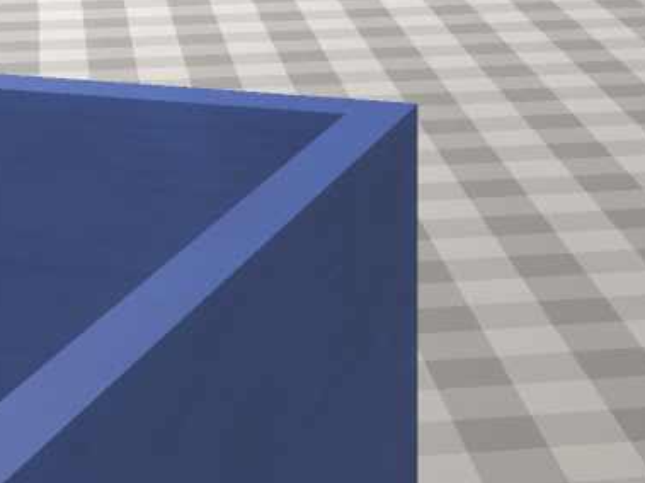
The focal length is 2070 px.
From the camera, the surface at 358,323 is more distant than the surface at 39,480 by 15.3 centimetres.
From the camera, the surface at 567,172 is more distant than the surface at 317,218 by 42.9 centimetres.
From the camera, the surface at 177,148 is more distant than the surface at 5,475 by 20.3 centimetres.
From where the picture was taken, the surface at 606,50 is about 105.9 centimetres away.
